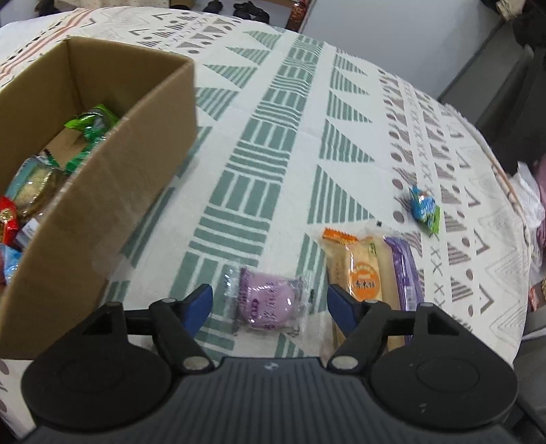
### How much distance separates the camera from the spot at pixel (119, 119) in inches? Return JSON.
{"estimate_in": 7.4}

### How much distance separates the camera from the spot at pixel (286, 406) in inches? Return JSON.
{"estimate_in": 1.8}

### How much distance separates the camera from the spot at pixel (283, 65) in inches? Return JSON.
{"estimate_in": 13.1}

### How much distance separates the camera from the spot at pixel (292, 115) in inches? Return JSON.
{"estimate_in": 10.8}

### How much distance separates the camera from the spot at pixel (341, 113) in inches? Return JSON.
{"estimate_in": 11.9}

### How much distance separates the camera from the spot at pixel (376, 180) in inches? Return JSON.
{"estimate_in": 10.3}

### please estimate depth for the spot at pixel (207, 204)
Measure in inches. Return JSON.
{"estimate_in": 7.8}

